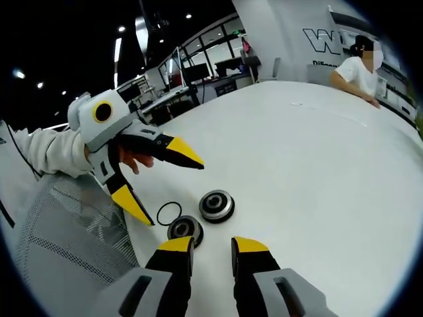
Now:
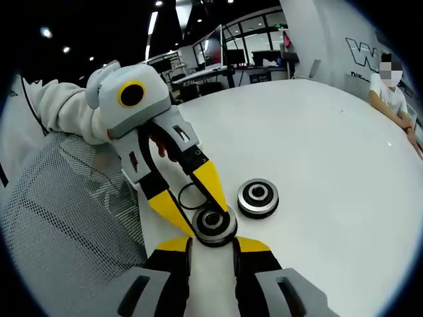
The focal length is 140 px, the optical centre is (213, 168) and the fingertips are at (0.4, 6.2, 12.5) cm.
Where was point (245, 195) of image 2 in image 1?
[205, 206]
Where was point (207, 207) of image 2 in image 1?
[178, 220]
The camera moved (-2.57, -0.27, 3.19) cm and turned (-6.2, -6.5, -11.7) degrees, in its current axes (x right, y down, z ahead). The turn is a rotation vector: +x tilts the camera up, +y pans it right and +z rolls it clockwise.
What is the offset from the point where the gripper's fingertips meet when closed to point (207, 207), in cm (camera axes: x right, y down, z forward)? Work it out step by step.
In image 1: (178, 220)
Lens distortion: too large to triangulate
Estimated depth ≈ 13.4 cm
Right of the camera = (x - centre x) · depth / focal length = (207 - 213) · 13.4 / 140 = -0.6 cm
Down from the camera = (y - centre y) · depth / focal length = (207 - 168) · 13.4 / 140 = 3.7 cm
Offset = (right, down, depth) - fingertips = (-0.6, 3.7, 13.4) - (0.4, 6.2, 12.5) = (-1.0, -2.5, 0.9) cm
Between the fingers? no
